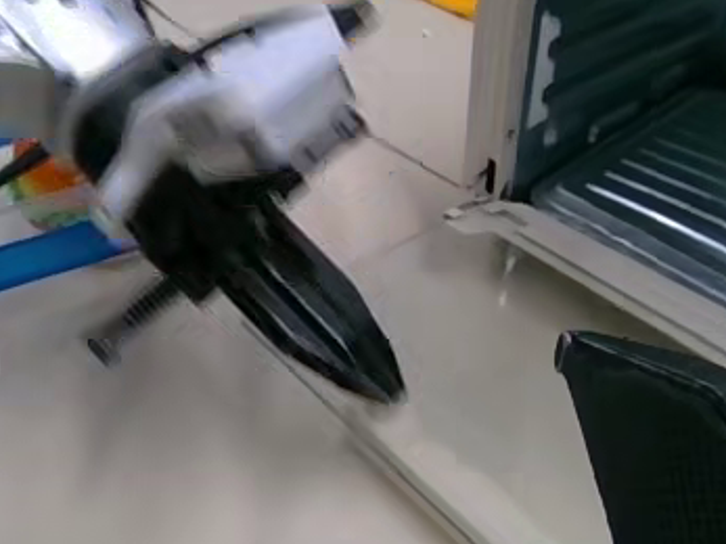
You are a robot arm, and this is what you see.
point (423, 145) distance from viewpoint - 50.6 cm
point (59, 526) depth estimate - 29.8 cm
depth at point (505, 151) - 39.0 cm
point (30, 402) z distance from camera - 34.5 cm
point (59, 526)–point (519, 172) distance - 25.7 cm
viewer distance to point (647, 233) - 38.1 cm
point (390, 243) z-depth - 43.5 cm
